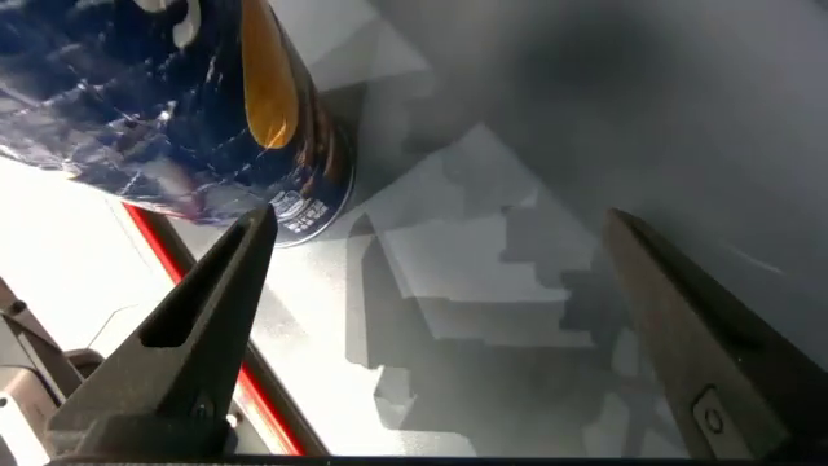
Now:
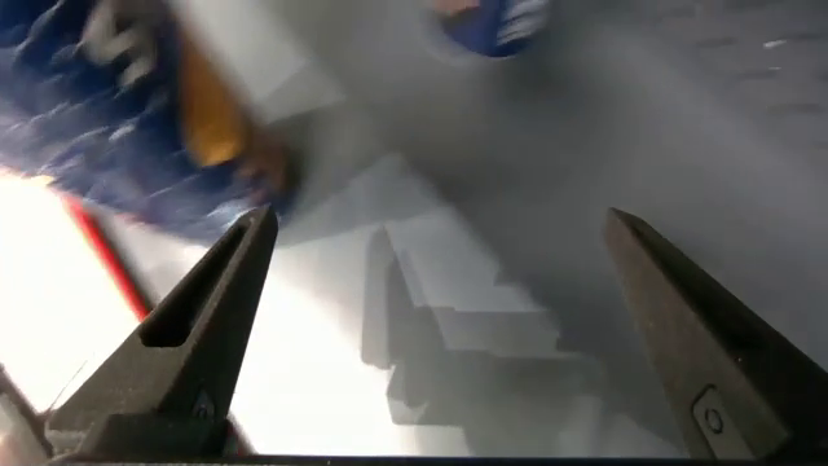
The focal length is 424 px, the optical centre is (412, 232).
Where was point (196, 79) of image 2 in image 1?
[256, 42]
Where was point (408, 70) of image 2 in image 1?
[471, 37]
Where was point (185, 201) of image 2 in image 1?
[237, 194]
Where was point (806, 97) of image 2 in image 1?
out of view
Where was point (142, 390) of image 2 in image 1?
on the gripper
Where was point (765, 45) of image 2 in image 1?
out of view
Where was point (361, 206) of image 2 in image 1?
[421, 193]
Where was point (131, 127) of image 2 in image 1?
[180, 105]
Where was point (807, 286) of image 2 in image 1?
out of view
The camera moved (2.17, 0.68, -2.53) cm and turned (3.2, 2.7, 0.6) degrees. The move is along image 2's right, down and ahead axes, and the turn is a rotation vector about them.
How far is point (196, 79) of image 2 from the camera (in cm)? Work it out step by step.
Match in image 1: (256, 42)
Lens distortion: small
With the camera's turn undone = (256, 42) rotated by (-3.2, -2.7, -0.6) degrees = (235, 68)
Disparity in x = 235 - 196 = 39 px
Pixels from centre = 235 - 412 = -177 px
Depth = (focal length * move right - pixels from centre * move ahead) / disparity = (424 * 2.17 - (-177) * (-2.53)) / 39 = (920.08 - 447.81) / 39 = 472.27 / 39 = 12.1 cm
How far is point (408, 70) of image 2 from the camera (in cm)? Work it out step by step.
Match in image 1: (471, 37)
Lens distortion: small
With the camera's turn undone = (471, 37) rotated by (-3.2, -2.7, -0.6) degrees = (448, 65)
Disparity in x = 448 - 408 = 40 px
Pixels from centre = 448 - 412 = 36 px
Depth = (focal length * move right - pixels from centre * move ahead) / disparity = (424 * 2.17 - 36 * (-2.53)) / 40 = (920.08 - (-91.08)) / 40 = 1011.16 / 40 = 25.3 cm
